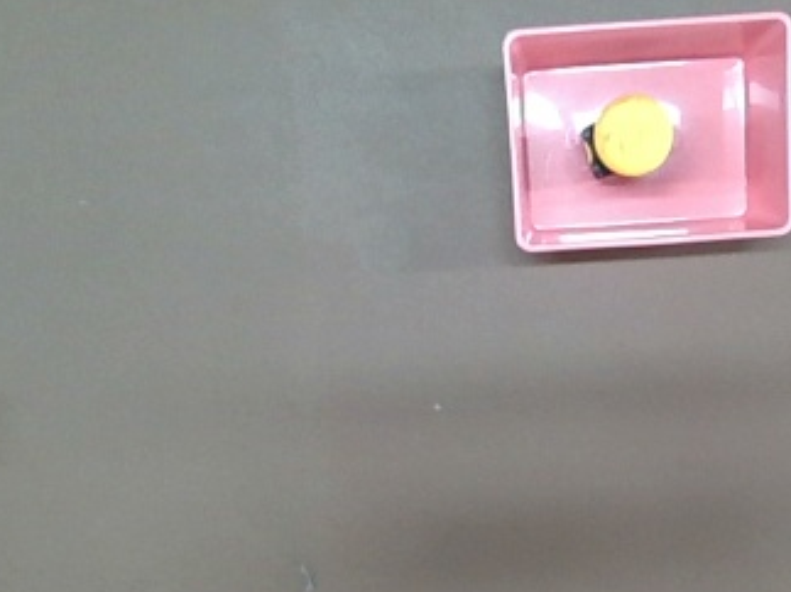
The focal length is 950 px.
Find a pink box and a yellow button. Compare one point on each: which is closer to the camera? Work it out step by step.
Pink box: at (721, 69), depth ≈ 53.4 cm
Yellow button: at (633, 130), depth ≈ 46.3 cm
Depths: 46.3 < 53.4
Answer: yellow button
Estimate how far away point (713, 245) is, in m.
0.560
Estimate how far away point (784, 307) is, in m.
0.567
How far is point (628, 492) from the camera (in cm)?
59.1
